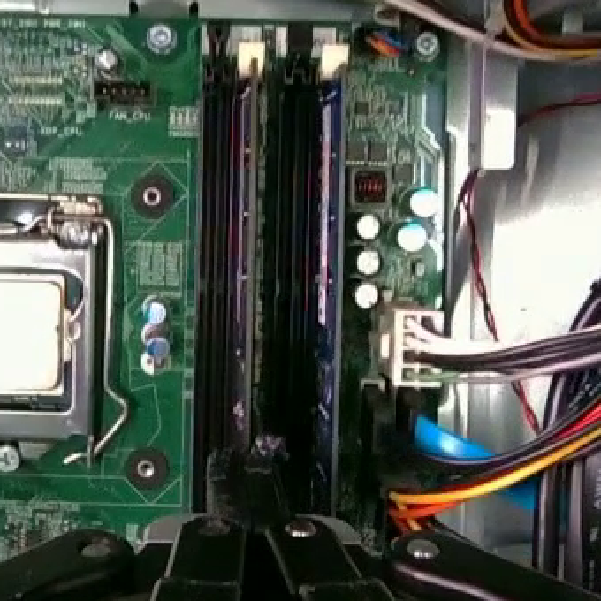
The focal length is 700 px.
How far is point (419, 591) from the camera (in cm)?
9.3
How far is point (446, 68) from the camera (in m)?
0.194
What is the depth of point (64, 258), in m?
0.189
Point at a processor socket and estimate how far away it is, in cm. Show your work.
Location: (9, 331)
Edge pixels: (5, 274), (5, 396)
Span in pixels = 396 - 274 = 122 px
Real span ≈ 3.3 cm
Distance = focal length × real span / span in pixels = 700 × 3.3 / 122 = 18.9 cm
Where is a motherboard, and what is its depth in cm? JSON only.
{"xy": [27, 112], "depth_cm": 19.4}
